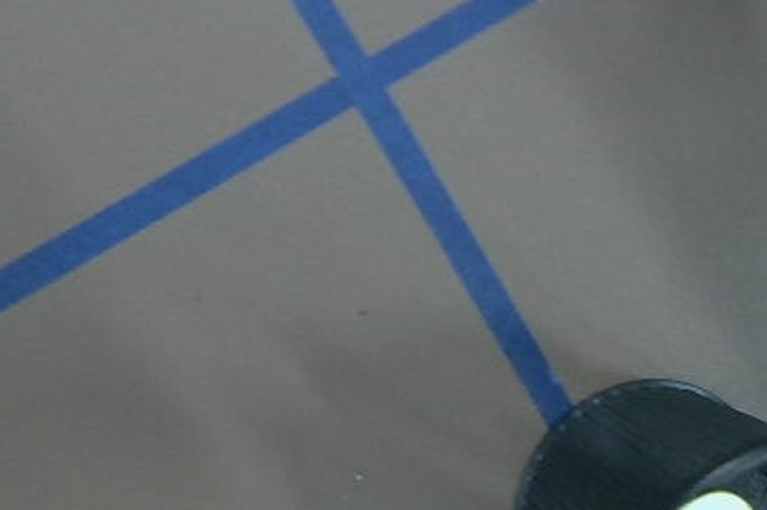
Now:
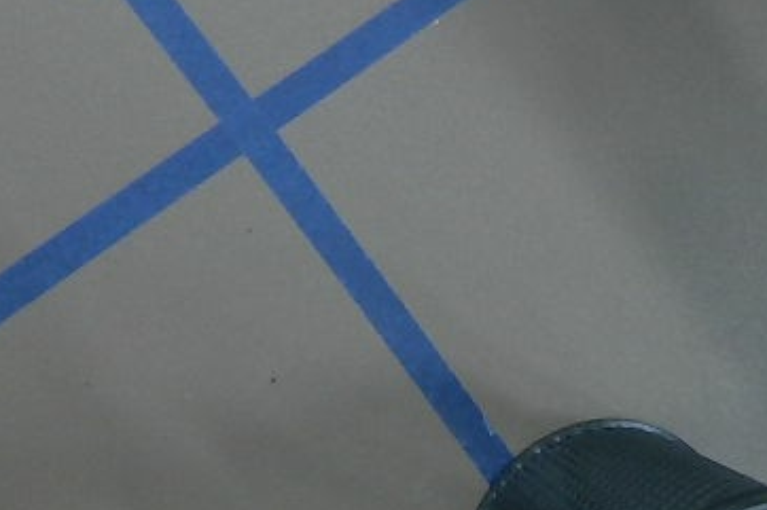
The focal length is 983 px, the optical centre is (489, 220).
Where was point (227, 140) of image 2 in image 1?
[342, 92]
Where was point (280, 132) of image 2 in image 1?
[390, 89]
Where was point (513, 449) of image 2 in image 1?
[574, 398]
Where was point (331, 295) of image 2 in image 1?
[422, 241]
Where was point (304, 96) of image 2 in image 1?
[414, 58]
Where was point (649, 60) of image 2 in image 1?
[731, 53]
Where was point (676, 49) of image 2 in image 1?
[757, 46]
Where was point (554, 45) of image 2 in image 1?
[644, 32]
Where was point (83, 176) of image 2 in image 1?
[214, 112]
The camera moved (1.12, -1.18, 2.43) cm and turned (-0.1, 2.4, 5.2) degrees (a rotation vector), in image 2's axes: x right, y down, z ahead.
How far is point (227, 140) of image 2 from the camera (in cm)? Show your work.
Match in image 1: (342, 92)
Lens distortion: small
Without the rotation = (342, 92) rotated by (0.1, -2.4, -5.2) degrees = (288, 105)
Parallax in x = 288 - 227 = 61 px
Pixels from centre = 288 - 489 = -201 px
Depth = (focal length * move right - pixels from centre * move ahead) / parallax = (983 * 1.12 - (-201) * 2.43) / 61 = (1100.96 - (-488.43)) / 61 = 1589.39 / 61 = 26.1 cm
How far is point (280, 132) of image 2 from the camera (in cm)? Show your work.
Match in image 1: (390, 89)
Lens distortion: small
Without the rotation = (390, 89) rotated by (0.1, -2.4, -5.2) degrees = (337, 98)
Parallax in x = 337 - 280 = 57 px
Pixels from centre = 337 - 489 = -152 px
Depth = (focal length * move right - pixels from centre * move ahead) / parallax = (983 * 1.12 - (-152) * 2.43) / 57 = (1100.96 - (-369.36)) / 57 = 1470.32 / 57 = 25.8 cm
